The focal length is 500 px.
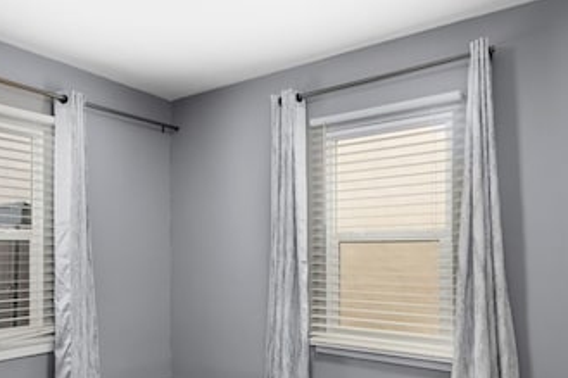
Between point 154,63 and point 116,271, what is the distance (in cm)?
155

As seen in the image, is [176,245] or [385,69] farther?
[176,245]

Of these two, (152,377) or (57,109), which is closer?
(57,109)

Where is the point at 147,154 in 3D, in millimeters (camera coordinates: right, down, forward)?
(-1130, -281, 4024)

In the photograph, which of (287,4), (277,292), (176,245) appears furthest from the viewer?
(176,245)

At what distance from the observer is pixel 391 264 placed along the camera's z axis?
3.22m

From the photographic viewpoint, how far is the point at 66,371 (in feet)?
9.78

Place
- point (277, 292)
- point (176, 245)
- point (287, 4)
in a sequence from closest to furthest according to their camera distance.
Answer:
point (287, 4) → point (277, 292) → point (176, 245)

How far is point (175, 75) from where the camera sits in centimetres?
377

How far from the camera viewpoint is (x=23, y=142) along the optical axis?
3.06 meters

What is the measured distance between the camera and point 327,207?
11.4 ft

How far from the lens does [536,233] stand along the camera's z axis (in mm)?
2794

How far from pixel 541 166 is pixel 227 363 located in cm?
241

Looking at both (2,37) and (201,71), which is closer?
(2,37)

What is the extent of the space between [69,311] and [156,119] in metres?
1.79

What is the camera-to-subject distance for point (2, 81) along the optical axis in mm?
2908

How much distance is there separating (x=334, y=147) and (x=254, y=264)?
1.01 m

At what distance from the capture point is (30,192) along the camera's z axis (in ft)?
10.0

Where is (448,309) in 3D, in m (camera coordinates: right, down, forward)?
(0.93, 0.71, 3.01)

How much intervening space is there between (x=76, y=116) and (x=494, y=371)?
2.94 m

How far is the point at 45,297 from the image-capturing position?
121 inches

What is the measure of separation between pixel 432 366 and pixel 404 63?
1818 millimetres

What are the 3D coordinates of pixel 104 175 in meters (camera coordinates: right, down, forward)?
(-1.35, -0.11, 3.61)
